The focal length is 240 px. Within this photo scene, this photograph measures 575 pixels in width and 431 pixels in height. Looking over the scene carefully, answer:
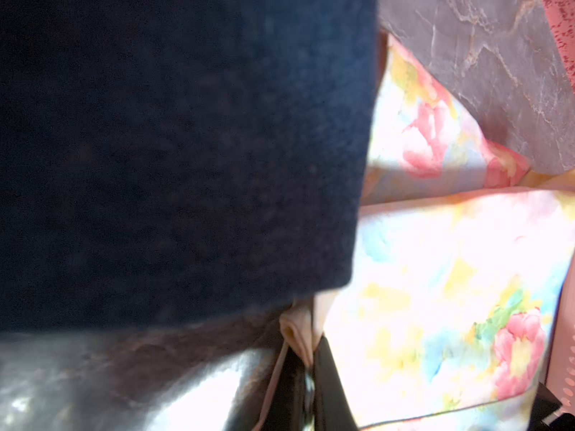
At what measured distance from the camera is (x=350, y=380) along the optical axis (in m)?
0.106

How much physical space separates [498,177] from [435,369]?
10.5cm

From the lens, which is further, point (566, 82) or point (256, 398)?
point (566, 82)

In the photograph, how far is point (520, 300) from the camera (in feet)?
0.440

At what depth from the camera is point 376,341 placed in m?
0.109

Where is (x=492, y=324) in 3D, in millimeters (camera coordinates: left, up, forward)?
(-118, -59, 130)

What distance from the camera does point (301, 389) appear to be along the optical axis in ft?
0.241

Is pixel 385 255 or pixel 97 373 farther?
pixel 385 255

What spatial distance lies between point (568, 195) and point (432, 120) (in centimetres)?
10.2

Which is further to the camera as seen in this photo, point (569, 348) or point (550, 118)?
point (569, 348)

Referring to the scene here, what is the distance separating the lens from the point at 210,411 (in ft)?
0.307

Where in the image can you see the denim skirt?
[151,149]

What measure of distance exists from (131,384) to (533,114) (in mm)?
306

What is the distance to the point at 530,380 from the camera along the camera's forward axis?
0.145 meters

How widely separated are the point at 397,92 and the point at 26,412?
0.152 meters

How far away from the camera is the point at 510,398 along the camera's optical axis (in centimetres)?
14.1

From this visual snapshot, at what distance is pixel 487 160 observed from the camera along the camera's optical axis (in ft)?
0.406

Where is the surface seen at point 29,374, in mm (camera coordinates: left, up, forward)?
(67, -39, 69)
